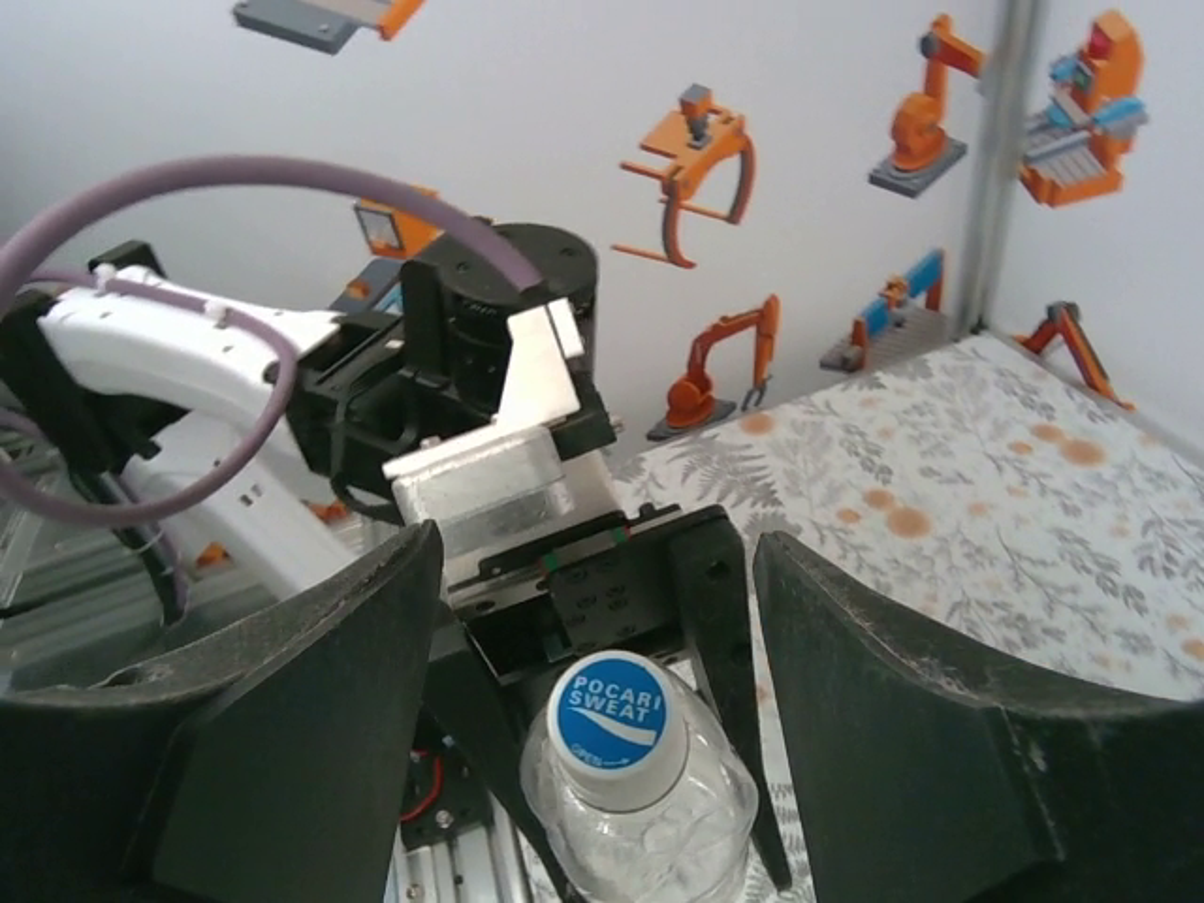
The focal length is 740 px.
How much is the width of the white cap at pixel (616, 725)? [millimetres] 27 mm.
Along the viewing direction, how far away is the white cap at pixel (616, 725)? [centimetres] 15.6 cm.
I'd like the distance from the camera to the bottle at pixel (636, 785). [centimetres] 15.2 cm.
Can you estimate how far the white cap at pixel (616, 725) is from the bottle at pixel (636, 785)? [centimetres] 1.2 cm.
